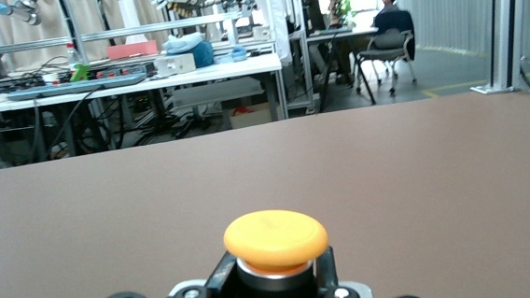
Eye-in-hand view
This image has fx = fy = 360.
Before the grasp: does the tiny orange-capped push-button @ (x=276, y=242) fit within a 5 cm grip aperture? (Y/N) Y
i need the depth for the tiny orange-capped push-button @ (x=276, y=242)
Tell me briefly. Maybe 12.1 cm.
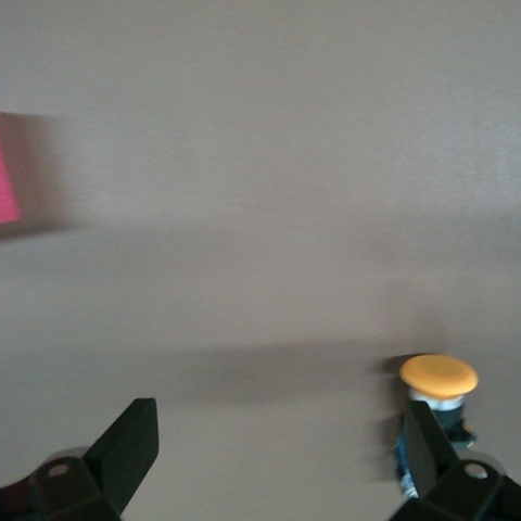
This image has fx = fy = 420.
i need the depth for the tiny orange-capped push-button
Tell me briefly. Maybe 22.2 cm.
